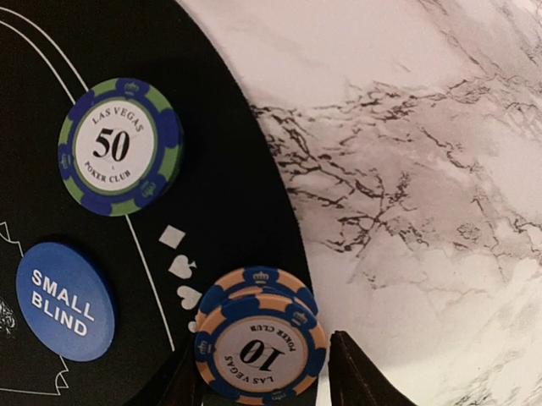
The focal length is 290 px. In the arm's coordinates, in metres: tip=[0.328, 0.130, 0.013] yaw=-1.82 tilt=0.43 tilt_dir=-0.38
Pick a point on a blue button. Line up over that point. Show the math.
Blue button: at (63, 295)
Going straight down, the gripper lands at: (267, 349)
Gap right in the image: about -0.075 m
Gap up in the image: about 0.018 m
Image right, in the arm's axes = (cos(yaw), sin(yaw)) = (cos(-1.82), sin(-1.82)) = (-0.247, -0.969)
Image up, in the arm's axes = (-sin(yaw), cos(yaw)) = (0.969, -0.247)
Move = gap right * image right + gap up * image up = -0.075 * (-0.247, -0.969) + 0.018 * (0.969, -0.247) = (0.036, 0.068) m
Goal = tip + move = (0.328, 0.130) + (0.036, 0.068) = (0.364, 0.198) m
Length of the move = sqrt(0.036^2 + 0.068^2) = 0.077 m
Lined up to begin with (within 0.02 m)? 0.077 >= 0.02, so no
